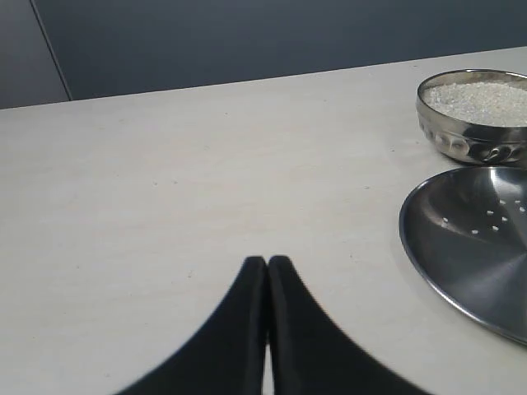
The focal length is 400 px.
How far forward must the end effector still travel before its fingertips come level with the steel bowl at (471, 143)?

27.5 cm.

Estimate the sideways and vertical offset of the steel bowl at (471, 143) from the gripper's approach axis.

Right: 19.7 cm / down: 3.3 cm.

